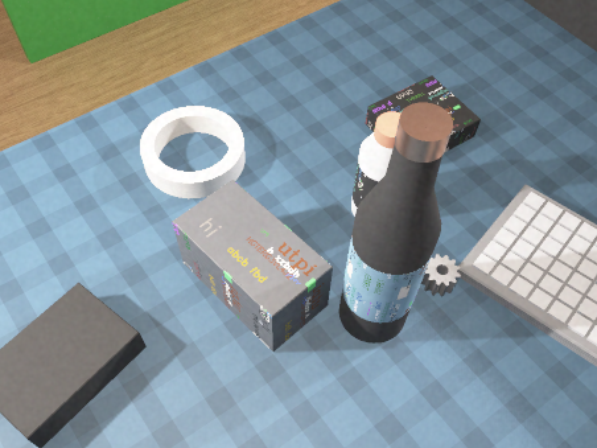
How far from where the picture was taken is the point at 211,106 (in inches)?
26.44

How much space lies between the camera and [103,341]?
1.543 ft

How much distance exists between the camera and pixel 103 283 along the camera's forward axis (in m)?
0.536

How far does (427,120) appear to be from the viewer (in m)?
0.338

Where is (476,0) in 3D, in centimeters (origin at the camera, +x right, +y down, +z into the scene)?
(22.8, -28.4, 79.4)

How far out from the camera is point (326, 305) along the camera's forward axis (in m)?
0.526

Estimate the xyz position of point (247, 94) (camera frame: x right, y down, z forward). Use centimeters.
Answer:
(-5.7, -14.4, 68.4)

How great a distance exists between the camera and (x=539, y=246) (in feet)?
1.818

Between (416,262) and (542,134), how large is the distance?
33.7 centimetres

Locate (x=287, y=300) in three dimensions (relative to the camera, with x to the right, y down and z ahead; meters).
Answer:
(-0.009, 0.059, 0.454)

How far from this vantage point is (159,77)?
176.8 centimetres

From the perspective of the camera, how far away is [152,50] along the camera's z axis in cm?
183.5

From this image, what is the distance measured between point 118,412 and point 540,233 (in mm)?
411

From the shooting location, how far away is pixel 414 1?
0.790m
